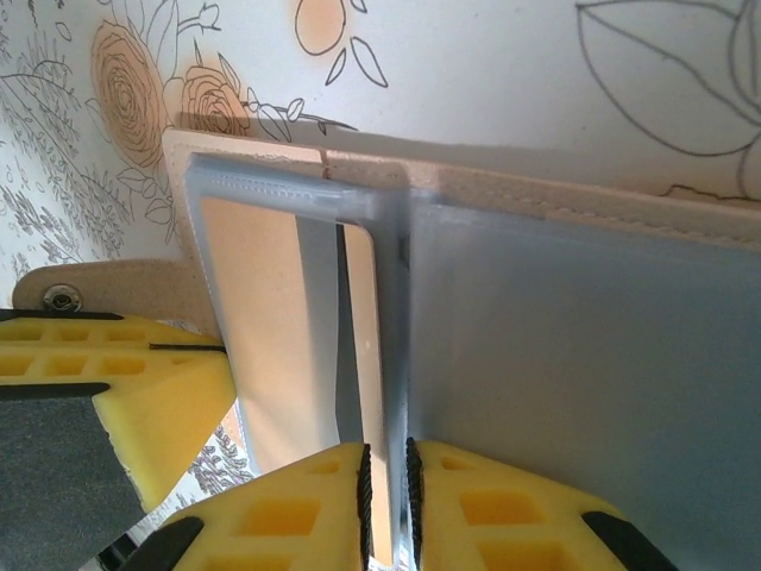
Which half of the frame is the worse place to drop a tool that must not touch the snap near (x=65, y=299), right or left?
a: left
b: right
a: left
Which image half, left or right, should the arm drop a lid in so it shares a side with the snap near (x=65, y=299)?
a: right
b: left
b: left
